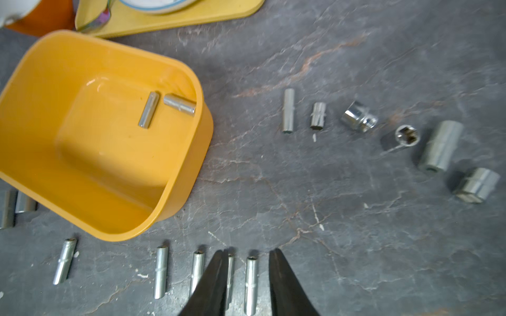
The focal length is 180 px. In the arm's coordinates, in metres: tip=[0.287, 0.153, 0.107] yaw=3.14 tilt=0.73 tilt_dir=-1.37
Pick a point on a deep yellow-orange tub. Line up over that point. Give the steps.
Deep yellow-orange tub: pixel (113, 173)
Going straight down, the gripper lands at: (265, 232)
Offset right in the picture ~ -0.196 m
Offset up in the picture ~ 0.063 m
Picture right, in the arm's axes = (cos(yaw), sin(yaw)) = (cos(3.14), sin(3.14)) = (-1.000, 0.002)
Picture up, in the arm's axes = (-sin(yaw), cos(yaw)) = (-0.002, -1.000)
Move = offset right * picture right + offset up * picture up = -0.196 * (-1.000, 0.002) + 0.063 * (-0.002, -1.000) = (0.196, -0.063) m
Target = tip + move = (0.287, 0.153) + (0.196, -0.063) = (0.483, 0.090) m
Distance to move = sqrt(0.196**2 + (-0.063)**2) = 0.206 m
Lined up before moving (within 0.02 m)? 0.206 >= 0.02, so no
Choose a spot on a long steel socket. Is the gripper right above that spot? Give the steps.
Long steel socket: pixel (69, 245)
Going straight down, the gripper lands at: (265, 232)
Offset right in the picture ~ -0.239 m
Offset up in the picture ~ -0.019 m
Picture right, in the arm's axes = (cos(yaw), sin(yaw)) = (cos(3.14), sin(3.14)) = (-1.000, 0.002)
Picture up, in the arm's axes = (-sin(yaw), cos(yaw)) = (-0.002, -1.000)
Move = offset right * picture right + offset up * picture up = -0.239 * (-1.000, 0.002) + (-0.019) * (-0.002, -1.000) = (0.239, 0.019) m
Target = tip + move = (0.287, 0.153) + (0.239, 0.019) = (0.526, 0.172) m
Distance to move = sqrt(0.239**2 + 0.019**2) = 0.240 m
Lined up (within 0.02 m)? 0.240 >= 0.02, so no
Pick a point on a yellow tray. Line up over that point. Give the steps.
Yellow tray: pixel (129, 21)
Going straight down, the gripper lands at: (265, 232)
Offset right in the picture ~ -0.207 m
Offset up in the picture ~ 0.288 m
Picture right, in the arm's axes = (cos(yaw), sin(yaw)) = (cos(3.14), sin(3.14)) = (-1.000, 0.002)
Picture up, in the arm's axes = (-sin(yaw), cos(yaw)) = (-0.002, -1.000)
Move = offset right * picture right + offset up * picture up = -0.207 * (-1.000, 0.002) + 0.288 * (-0.002, -1.000) = (0.206, -0.288) m
Target = tip + move = (0.287, 0.153) + (0.206, -0.288) = (0.493, -0.135) m
Distance to move = sqrt(0.206**2 + (-0.288)**2) = 0.354 m
Lined up before moving (within 0.02 m)? 0.354 >= 0.02, so no
